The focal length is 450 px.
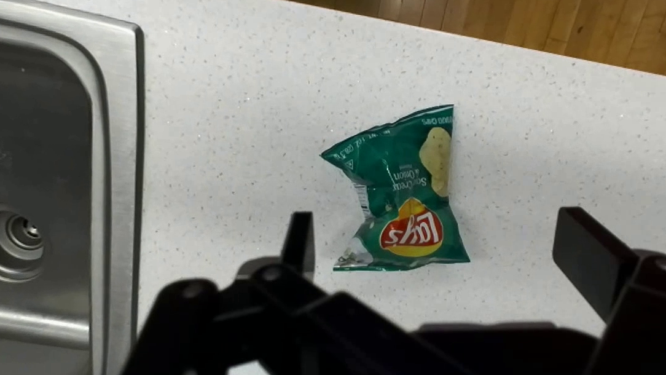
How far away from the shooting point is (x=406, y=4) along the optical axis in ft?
3.814

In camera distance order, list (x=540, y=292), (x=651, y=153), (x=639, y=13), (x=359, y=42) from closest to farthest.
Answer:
(x=359, y=42) → (x=651, y=153) → (x=540, y=292) → (x=639, y=13)

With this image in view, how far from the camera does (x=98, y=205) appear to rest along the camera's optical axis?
452mm

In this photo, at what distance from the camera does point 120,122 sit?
0.419 m

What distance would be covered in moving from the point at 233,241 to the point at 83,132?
25.6 centimetres

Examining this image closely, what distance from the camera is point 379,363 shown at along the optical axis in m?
0.078

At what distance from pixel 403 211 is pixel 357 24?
0.167 m

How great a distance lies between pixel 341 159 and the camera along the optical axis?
385 millimetres

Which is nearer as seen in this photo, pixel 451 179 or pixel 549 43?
pixel 451 179

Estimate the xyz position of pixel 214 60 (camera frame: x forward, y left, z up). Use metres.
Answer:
(0.400, 0.105, 0.113)

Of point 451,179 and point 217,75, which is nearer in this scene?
point 217,75

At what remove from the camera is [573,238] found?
144 mm

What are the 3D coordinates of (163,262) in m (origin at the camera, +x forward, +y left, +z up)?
(0.472, 0.175, -0.077)

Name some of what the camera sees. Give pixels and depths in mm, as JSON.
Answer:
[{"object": "crinkled green foil packet", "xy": [405, 190], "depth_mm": 374}]

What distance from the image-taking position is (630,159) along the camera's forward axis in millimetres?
419

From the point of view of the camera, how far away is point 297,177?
43.6 centimetres

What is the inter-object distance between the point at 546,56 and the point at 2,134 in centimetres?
62.3

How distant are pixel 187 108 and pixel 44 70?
0.793ft
